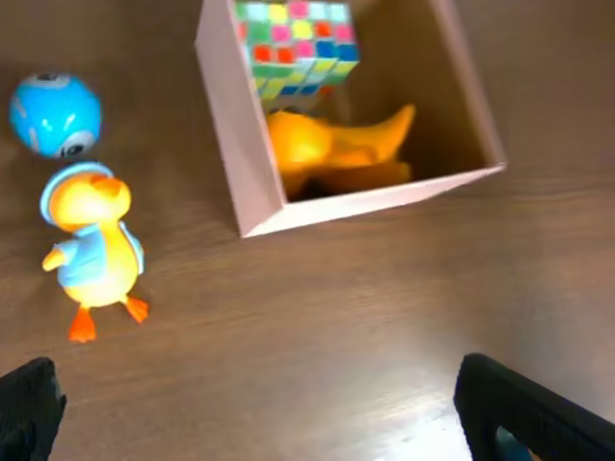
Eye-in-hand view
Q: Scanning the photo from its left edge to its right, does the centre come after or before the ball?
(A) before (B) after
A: (B)
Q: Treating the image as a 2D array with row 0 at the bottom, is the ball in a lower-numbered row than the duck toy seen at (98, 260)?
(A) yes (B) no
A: (B)
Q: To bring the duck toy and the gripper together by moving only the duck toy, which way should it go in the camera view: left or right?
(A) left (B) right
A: (B)
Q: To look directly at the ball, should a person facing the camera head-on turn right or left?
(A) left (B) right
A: (B)
